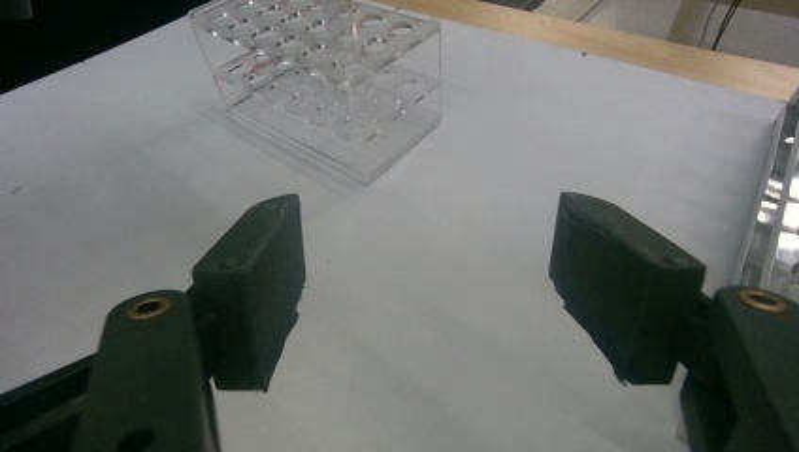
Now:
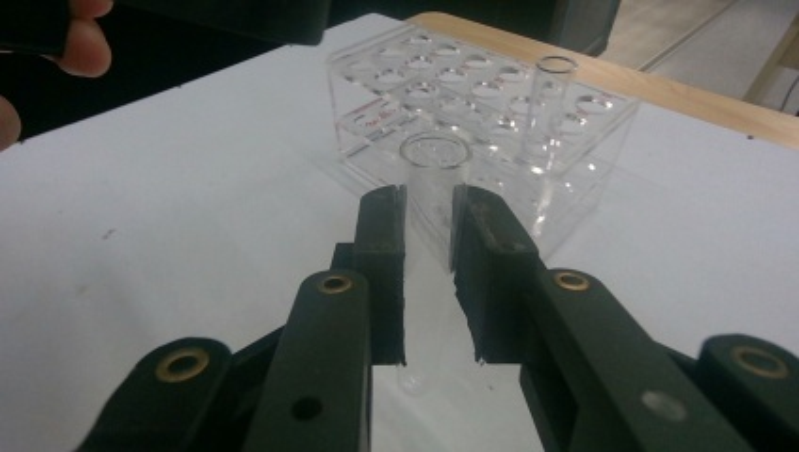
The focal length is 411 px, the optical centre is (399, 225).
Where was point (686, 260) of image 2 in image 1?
[507, 155]
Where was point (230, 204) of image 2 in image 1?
[127, 155]
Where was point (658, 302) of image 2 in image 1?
[476, 188]
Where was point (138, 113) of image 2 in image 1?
[42, 89]
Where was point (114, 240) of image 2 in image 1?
[21, 195]
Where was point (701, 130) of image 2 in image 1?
[546, 52]
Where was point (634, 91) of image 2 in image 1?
[507, 26]
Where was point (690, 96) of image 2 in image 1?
[555, 27]
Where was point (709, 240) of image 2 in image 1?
[529, 138]
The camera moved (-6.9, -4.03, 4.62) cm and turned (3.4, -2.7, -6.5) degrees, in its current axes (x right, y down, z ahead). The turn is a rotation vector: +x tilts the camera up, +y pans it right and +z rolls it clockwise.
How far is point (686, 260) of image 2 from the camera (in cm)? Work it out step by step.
In image 1: (507, 155)
Lens distortion: small
With the camera's turn undone = (507, 155) rotated by (-3.4, 2.7, 6.5) degrees = (533, 193)
Disparity in x = 533 - 686 = -153 px
Pixels from centre = 533 - 399 = 134 px
Depth = (focal length * move right - pixels from centre * move ahead) / disparity = (411 * (-6.9) - 134 * 4.62) / (-153) = (-2835.9 - 619.08) / (-153) = -3454.98 / (-153) = 22.6 cm
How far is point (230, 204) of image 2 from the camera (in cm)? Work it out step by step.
In image 1: (127, 155)
Lens distortion: small
With the camera's turn undone = (127, 155) rotated by (-3.4, 2.7, 6.5) degrees = (164, 153)
Disparity in x = 164 - 230 = -66 px
Pixels from centre = 164 - 399 = -235 px
Depth = (focal length * move right - pixels from centre * move ahead) / disparity = (411 * (-6.9) - (-235) * 4.62) / (-66) = (-2835.9 - (-1085.7)) / (-66) = -1750.2 / (-66) = 26.5 cm
